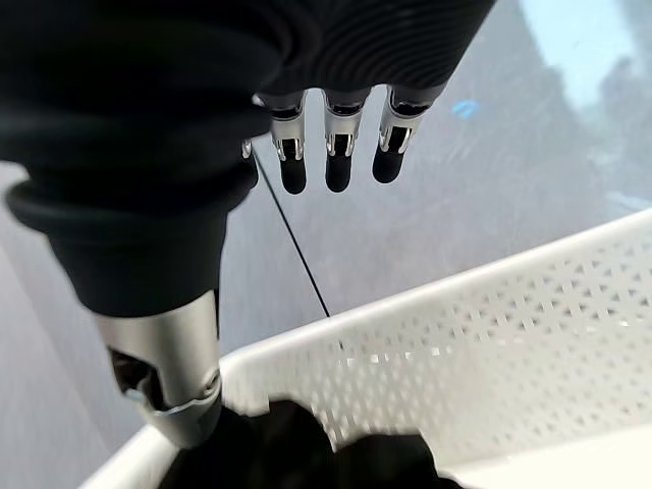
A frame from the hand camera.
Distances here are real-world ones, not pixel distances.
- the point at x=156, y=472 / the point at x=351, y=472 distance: 9.3 cm
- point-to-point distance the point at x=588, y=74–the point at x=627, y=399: 32.2 cm
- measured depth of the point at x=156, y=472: 15.0 cm
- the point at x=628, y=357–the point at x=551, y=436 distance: 8.2 cm
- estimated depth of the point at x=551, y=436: 23.9 cm
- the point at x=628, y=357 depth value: 23.3 cm
